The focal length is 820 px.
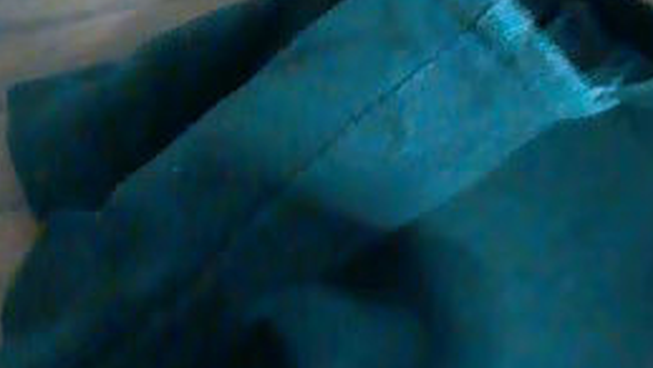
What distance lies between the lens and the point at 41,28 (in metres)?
0.16

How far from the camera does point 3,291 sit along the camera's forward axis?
0.14 m

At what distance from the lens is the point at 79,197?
146 millimetres

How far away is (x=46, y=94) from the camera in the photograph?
0.488 feet

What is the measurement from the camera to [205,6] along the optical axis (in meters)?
0.17

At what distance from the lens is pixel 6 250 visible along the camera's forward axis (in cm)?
14.6

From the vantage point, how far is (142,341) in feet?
0.45

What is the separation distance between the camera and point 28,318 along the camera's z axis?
140 mm

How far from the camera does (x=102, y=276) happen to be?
0.452 feet
